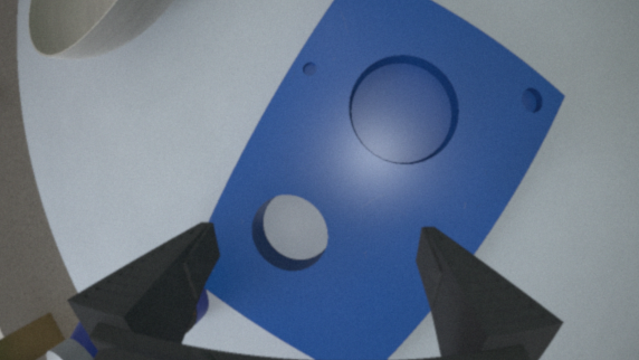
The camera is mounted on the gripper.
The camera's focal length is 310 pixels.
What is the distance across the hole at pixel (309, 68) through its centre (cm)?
Around 0.7 centimeters
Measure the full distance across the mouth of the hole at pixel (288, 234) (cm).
Around 3.8 centimeters
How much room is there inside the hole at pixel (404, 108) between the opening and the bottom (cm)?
Around 1.5 centimeters
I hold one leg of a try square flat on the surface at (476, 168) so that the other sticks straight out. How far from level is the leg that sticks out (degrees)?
Around 90°
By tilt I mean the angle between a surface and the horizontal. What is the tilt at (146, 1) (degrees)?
Around 81°
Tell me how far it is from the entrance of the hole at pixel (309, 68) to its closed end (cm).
Around 0.3 centimeters
